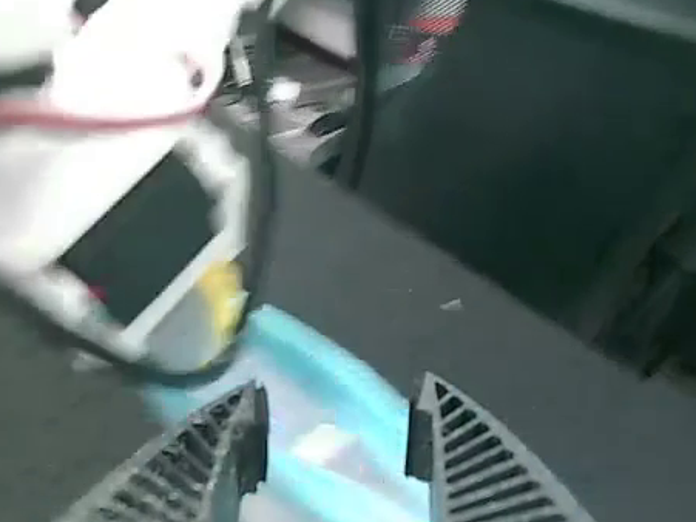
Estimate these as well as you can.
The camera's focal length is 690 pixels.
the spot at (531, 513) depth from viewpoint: 4 inches
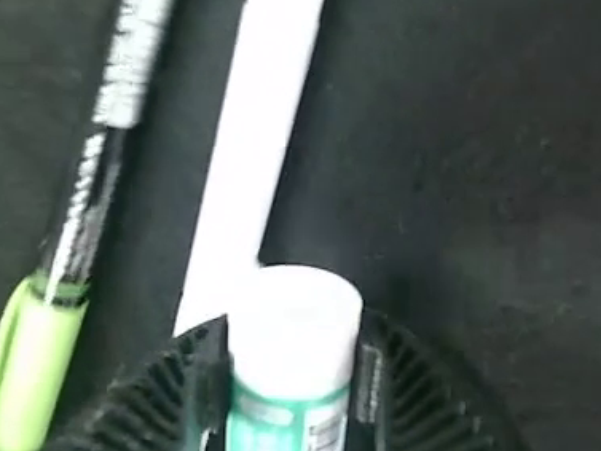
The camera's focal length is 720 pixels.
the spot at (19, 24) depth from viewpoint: 5 inches
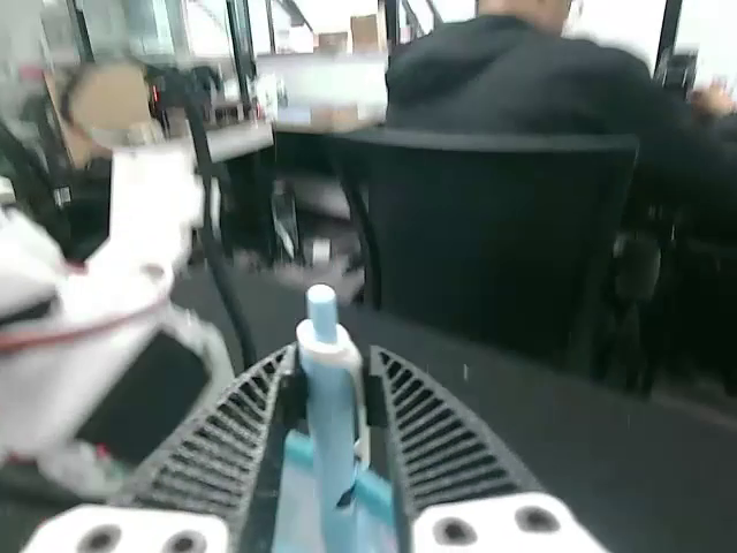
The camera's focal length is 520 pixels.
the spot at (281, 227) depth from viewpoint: 86 inches
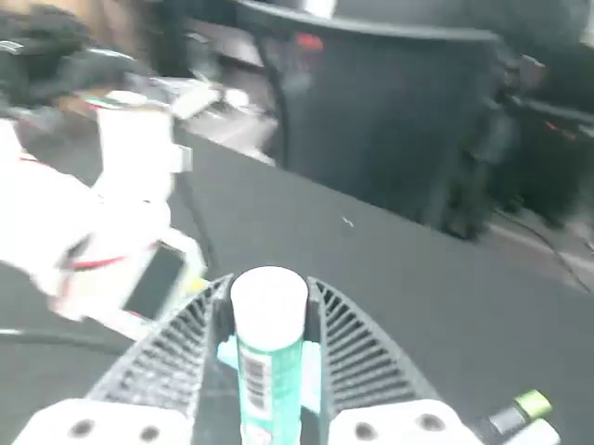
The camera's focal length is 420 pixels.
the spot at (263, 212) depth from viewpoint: 22 inches
